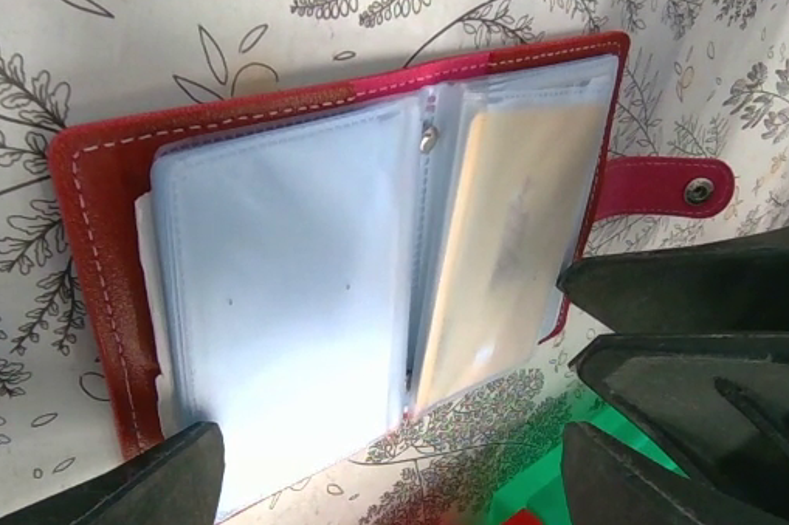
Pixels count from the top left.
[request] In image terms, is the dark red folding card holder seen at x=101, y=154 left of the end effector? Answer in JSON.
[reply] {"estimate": true}
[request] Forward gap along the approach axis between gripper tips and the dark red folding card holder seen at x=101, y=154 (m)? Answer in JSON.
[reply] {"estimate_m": 0.01}
